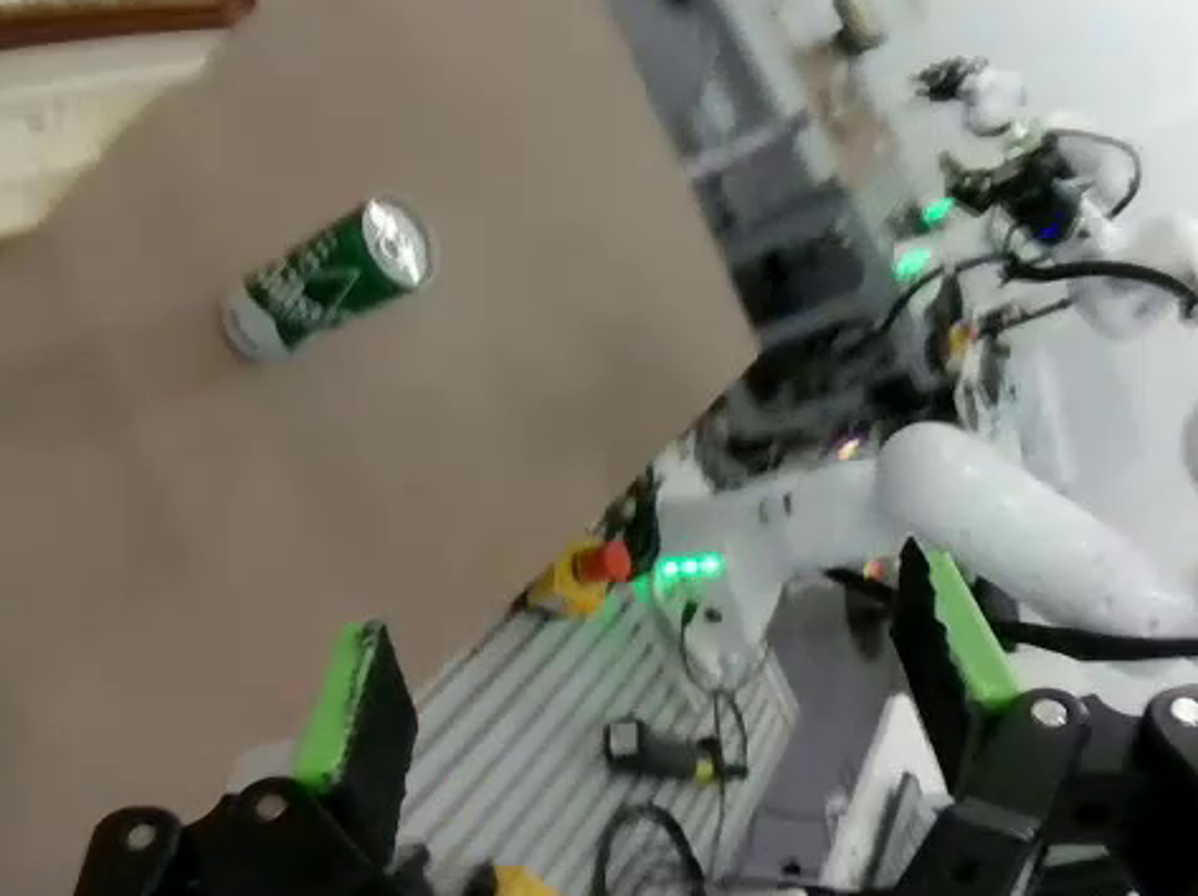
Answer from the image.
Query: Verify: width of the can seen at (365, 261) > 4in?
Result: no
